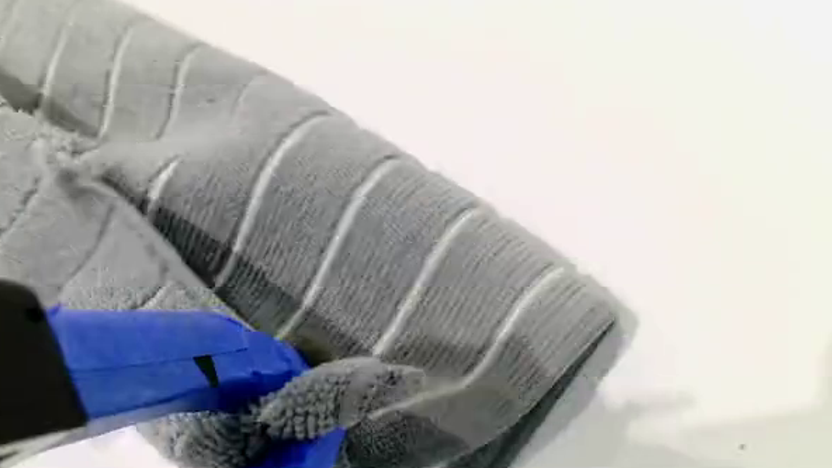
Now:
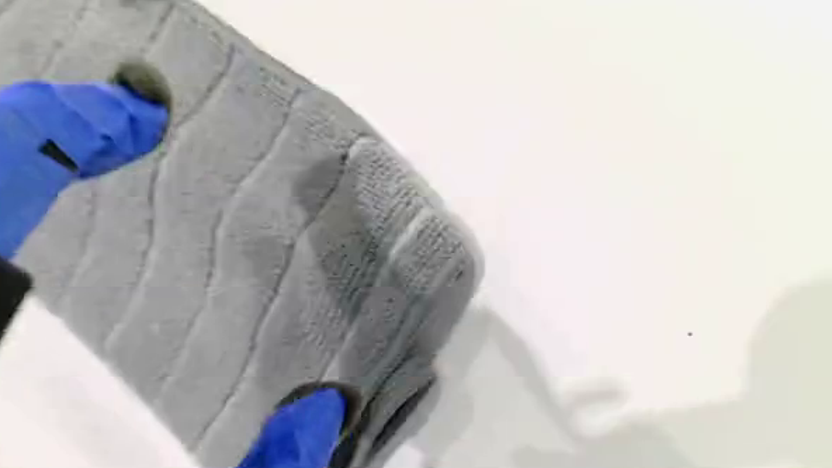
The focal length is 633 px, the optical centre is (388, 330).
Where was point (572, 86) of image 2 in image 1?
[594, 230]
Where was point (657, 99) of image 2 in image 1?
[676, 239]
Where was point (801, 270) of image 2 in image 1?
out of view
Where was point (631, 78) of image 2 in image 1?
[649, 222]
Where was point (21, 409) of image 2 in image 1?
out of view
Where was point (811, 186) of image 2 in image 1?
out of view
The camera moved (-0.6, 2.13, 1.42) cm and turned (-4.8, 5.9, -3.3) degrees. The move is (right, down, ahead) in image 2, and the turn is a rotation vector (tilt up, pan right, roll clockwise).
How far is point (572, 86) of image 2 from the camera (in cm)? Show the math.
Same point in image 1: (594, 230)
Lens distortion: small
With the camera's turn undone = (594, 230) rotated by (4.8, -5.9, 3.3) degrees = (533, 189)
Shift in y = 189 - 86 = 103 px
Pixels from centre = 189 - 330 = -141 px
Depth = (focal length * move down - pixels from centre * move ahead) / shift = (633 * 2.13 - (-141) * 1.42) / 103 = (1348.29 - (-200.22)) / 103 = 1548.51 / 103 = 15.0 cm
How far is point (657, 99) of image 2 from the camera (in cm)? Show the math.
Same point in image 1: (676, 239)
Lens distortion: small
With the camera's turn undone = (676, 239) rotated by (4.8, -5.9, 3.3) degrees = (610, 204)
Shift in y = 204 - 99 = 105 px
Pixels from centre = 204 - 330 = -126 px
Depth = (focal length * move down - pixels from centre * move ahead) / shift = (633 * 2.13 - (-126) * 1.42) / 105 = (1348.29 - (-178.92)) / 105 = 1527.21 / 105 = 14.5 cm
